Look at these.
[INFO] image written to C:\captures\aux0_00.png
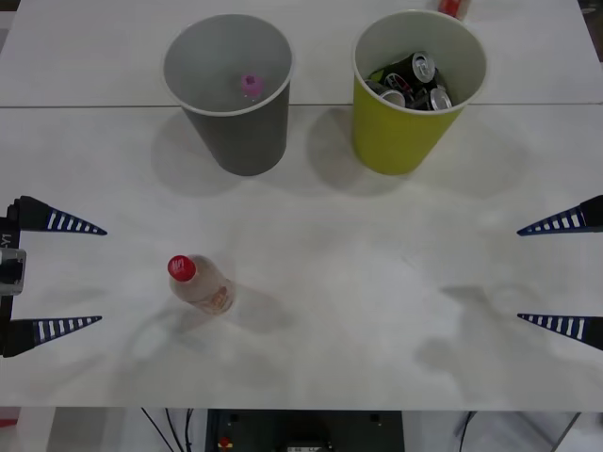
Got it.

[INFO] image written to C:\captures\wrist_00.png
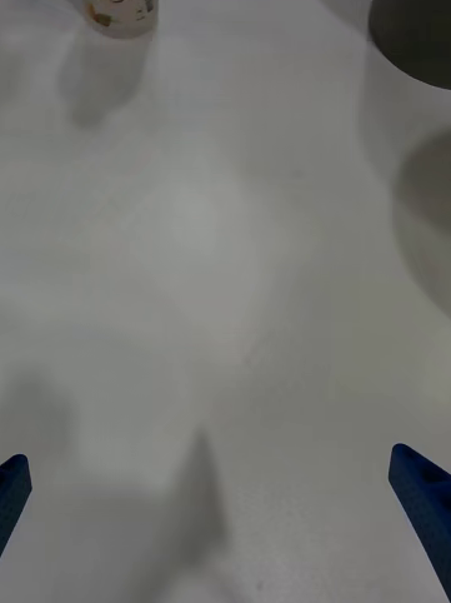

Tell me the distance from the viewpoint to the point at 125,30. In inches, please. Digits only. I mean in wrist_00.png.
17.8
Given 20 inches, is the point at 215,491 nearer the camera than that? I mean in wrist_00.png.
Yes
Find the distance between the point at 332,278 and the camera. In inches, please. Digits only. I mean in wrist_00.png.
14.9
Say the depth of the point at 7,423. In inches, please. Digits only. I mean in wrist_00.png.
11.7
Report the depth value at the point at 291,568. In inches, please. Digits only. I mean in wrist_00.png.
11.5
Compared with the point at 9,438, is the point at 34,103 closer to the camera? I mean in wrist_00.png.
No
